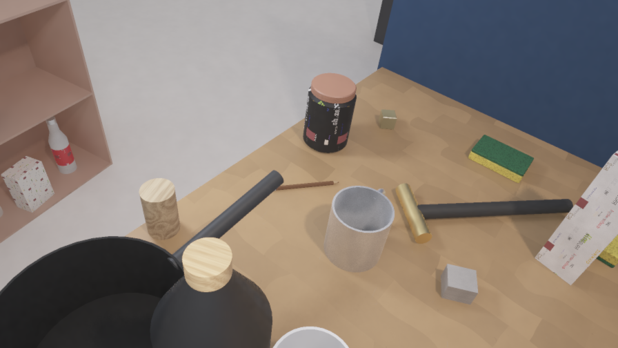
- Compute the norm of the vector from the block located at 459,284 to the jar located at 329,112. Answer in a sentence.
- The estimated distance from the jar located at 329,112 to the block located at 459,284 is 14 inches.
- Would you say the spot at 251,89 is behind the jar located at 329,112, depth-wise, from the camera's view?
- Yes.
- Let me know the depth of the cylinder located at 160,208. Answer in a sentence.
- The cylinder located at 160,208 is at a depth of 24 inches.
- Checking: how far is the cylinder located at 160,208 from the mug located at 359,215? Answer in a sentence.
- As the crow flies, the cylinder located at 160,208 to the mug located at 359,215 is 12 inches.
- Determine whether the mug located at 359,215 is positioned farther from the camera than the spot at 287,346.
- Yes.
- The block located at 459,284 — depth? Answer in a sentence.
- The block located at 459,284 appears at a camera distance of 24 inches.
